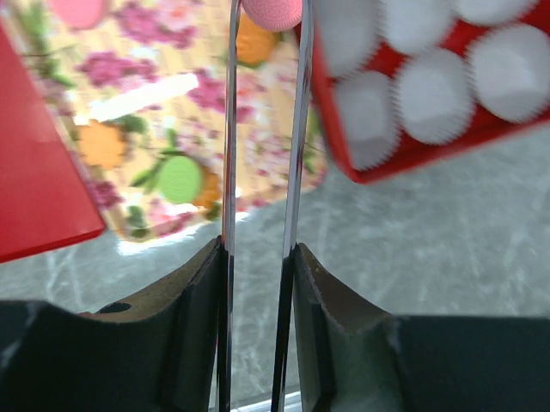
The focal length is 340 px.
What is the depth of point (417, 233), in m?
0.36
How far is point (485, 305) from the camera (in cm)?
39.4
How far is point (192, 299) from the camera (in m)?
0.09
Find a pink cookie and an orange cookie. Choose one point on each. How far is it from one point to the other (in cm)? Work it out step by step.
Pink cookie: at (81, 15), depth: about 27.1 cm
Orange cookie: at (101, 145), depth: about 29.3 cm
Offset in the image plane: about 10.2 cm
Depth offset = 29.3 - 27.1 = 2.2 cm
Straight-line distance = sqrt(offset in the image plane^2 + depth offset^2) = sqrt(10.2^2 + 2.2^2) = 10.4 cm
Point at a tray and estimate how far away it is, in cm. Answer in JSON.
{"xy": [149, 156], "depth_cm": 31.2}
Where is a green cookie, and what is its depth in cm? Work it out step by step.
Position in the image: (180, 175)
Edge pixels: (179, 156), (179, 203)
Size in pixels = 203 - 156 = 47 px
Real size: about 4.3 cm
Distance from the camera = focal length * real size / size in pixels = 340 * 4.3 / 47 = 31.1 cm
